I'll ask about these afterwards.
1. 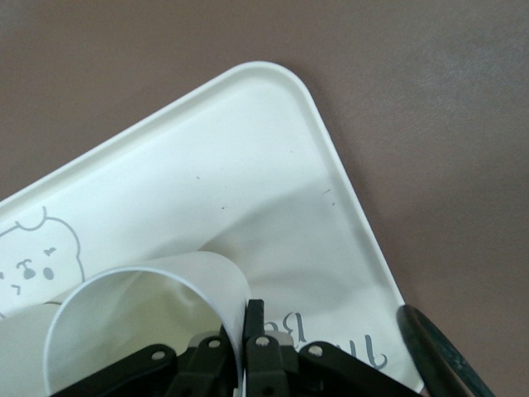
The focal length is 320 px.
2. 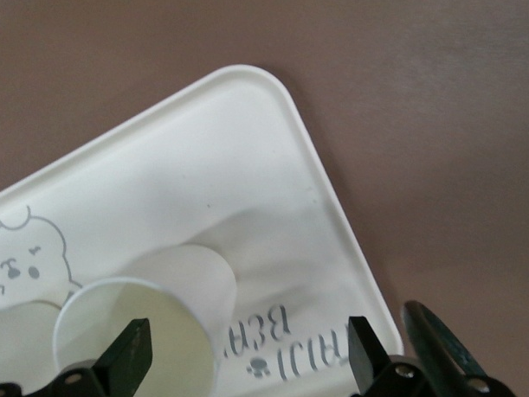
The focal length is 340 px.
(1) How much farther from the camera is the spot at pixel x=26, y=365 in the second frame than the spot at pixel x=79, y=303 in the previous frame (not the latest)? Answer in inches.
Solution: 3.8
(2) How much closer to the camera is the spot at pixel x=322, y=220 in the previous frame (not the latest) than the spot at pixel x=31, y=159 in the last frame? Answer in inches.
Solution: 1.5
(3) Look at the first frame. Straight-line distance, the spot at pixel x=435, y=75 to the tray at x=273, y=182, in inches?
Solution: 4.2
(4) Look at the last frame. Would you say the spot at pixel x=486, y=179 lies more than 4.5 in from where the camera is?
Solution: Yes
